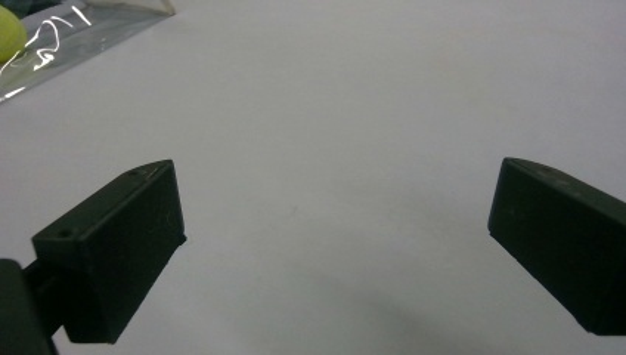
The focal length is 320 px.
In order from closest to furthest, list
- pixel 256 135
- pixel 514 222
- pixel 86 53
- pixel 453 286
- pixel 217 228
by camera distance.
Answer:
pixel 514 222 → pixel 453 286 → pixel 217 228 → pixel 256 135 → pixel 86 53

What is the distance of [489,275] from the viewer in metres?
0.141

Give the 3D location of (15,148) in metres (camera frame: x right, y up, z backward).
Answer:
(-0.243, 0.024, -0.261)

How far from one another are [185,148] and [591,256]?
225mm

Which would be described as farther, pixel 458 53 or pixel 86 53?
pixel 86 53

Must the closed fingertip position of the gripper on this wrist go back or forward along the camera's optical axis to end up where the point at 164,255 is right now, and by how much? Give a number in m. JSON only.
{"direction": "back", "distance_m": 0.032}

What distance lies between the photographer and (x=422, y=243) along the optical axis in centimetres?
15.5

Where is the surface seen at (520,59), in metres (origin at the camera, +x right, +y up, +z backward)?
(0.165, 0.094, -0.252)

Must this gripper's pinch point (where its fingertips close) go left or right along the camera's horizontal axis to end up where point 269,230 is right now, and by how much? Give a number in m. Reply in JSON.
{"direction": "left", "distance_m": 0.032}

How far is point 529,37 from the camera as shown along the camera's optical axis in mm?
273

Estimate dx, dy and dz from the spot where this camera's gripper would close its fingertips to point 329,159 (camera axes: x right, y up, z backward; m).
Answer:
(0.003, 0.020, -0.091)

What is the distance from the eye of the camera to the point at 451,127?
20.9 centimetres

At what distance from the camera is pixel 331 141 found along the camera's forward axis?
0.214 meters

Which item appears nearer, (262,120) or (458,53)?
(262,120)

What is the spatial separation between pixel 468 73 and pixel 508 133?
74mm

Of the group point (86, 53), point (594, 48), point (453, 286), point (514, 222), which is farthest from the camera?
point (86, 53)

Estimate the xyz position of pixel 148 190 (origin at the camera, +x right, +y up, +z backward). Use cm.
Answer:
(-3.9, -0.3, -7.5)

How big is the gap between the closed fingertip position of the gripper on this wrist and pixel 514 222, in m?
0.053

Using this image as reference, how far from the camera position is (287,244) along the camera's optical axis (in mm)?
165

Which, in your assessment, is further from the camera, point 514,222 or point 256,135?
point 256,135

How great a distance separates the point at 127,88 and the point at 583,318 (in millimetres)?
354

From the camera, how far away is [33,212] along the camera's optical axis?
0.207 meters

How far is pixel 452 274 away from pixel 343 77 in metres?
0.181

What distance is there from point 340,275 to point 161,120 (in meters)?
0.197

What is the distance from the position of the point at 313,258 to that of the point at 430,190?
0.245 ft

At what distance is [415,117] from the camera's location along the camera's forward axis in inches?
8.66

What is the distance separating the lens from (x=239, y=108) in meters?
0.255
